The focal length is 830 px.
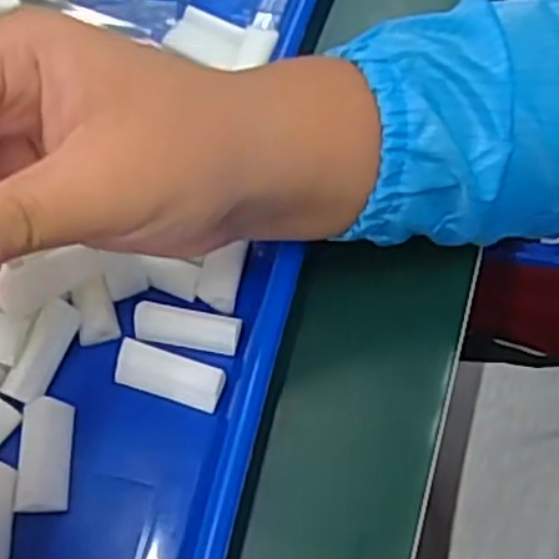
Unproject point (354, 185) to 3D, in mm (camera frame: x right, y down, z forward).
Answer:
(29, -36, 325)

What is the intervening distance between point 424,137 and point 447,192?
0.03 metres

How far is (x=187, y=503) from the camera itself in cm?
33.8

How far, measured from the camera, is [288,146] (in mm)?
302

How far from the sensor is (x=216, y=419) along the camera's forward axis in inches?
13.97

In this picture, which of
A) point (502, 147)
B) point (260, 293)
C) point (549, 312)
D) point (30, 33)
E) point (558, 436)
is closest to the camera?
point (30, 33)

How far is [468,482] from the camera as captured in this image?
1.660 feet

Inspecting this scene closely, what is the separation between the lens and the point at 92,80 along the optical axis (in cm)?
26.8

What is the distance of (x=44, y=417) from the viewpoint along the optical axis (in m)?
0.34

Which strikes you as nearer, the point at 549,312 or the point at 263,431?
the point at 263,431

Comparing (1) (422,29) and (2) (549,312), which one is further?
(2) (549,312)

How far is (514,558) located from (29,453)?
301 mm

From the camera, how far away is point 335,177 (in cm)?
31.9

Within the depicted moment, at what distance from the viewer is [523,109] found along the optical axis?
34.7 cm

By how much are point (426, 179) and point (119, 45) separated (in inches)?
5.06

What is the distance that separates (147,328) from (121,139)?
0.12 meters

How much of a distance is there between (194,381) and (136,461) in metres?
0.04

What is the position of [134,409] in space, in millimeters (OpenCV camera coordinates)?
(-63, 56, 352)

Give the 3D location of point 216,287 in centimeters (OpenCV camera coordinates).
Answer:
(-2.8, 0.4, 37.0)

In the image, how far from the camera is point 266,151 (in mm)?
297

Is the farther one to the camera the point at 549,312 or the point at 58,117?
the point at 549,312

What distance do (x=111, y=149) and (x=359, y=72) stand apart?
11.1 cm

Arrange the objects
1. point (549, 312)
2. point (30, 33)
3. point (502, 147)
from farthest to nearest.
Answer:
1. point (549, 312)
2. point (502, 147)
3. point (30, 33)
